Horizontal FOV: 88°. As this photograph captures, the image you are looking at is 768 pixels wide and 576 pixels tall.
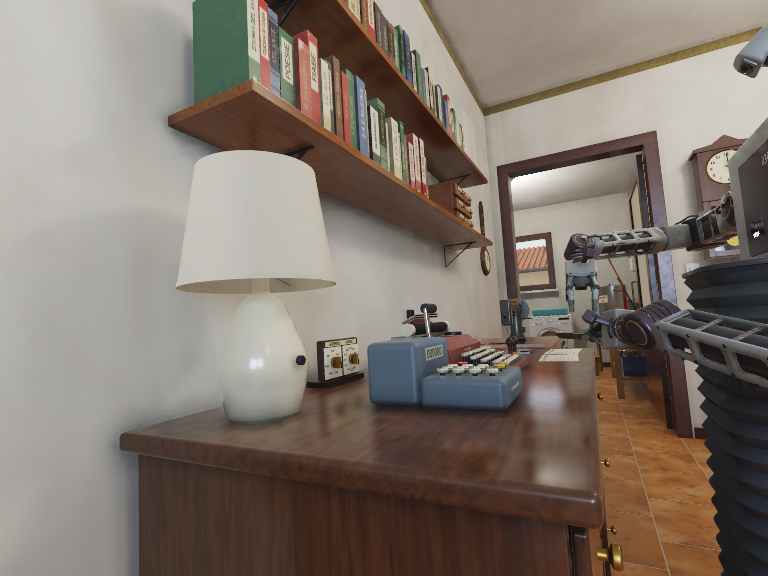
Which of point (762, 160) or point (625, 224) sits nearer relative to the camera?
point (762, 160)

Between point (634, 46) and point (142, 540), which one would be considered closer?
point (142, 540)

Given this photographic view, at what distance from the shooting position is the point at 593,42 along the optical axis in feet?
8.895

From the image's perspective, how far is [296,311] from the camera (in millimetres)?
1040

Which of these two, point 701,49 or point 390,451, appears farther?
point 701,49

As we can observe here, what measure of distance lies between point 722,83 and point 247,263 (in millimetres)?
3576

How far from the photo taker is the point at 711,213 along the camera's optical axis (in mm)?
1136

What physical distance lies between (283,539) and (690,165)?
343.1 centimetres

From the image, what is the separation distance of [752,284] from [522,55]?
274.0 cm

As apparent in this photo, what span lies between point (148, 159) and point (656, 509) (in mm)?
2312

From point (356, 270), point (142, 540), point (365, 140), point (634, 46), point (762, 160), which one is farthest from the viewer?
point (634, 46)

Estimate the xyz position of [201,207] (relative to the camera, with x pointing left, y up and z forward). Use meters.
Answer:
(0.277, 0.122, 0.606)

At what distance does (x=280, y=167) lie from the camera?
62.7 centimetres

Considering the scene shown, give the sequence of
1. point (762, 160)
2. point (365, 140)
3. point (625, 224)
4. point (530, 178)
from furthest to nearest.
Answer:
point (625, 224)
point (530, 178)
point (365, 140)
point (762, 160)

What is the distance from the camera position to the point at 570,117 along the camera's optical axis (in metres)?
3.162

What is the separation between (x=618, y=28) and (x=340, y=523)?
10.799 ft

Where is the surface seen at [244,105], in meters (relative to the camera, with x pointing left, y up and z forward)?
(0.245, 0.320, 0.701)

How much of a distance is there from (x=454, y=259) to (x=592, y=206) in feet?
17.124

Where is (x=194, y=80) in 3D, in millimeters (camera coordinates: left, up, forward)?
(367, 402, 773)

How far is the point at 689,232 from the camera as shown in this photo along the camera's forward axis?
1248 mm

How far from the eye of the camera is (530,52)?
2777mm

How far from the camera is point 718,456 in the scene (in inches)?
29.17

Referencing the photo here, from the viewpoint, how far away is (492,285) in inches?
124.69
